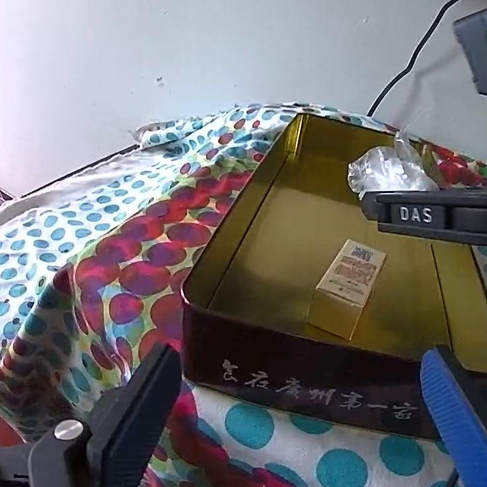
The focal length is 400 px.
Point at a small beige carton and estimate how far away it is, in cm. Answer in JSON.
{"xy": [340, 295], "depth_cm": 21.9}
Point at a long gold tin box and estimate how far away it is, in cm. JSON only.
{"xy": [249, 342], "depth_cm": 16.7}
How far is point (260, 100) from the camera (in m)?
0.665
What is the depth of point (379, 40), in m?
0.547
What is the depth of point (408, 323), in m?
0.251
